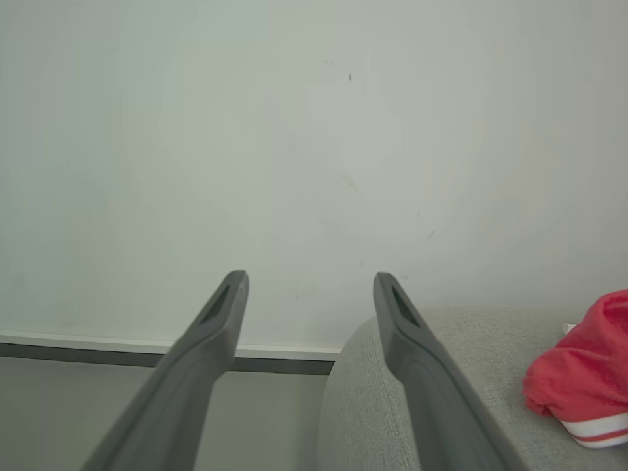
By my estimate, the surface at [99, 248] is 22.8 in from the camera.
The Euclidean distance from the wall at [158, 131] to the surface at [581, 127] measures 27.1 in.
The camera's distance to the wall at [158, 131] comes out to 20.3 in.
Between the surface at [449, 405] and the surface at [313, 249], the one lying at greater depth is the surface at [313, 249].
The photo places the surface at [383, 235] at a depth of 23.0 in.
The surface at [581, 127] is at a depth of 20.5 in.
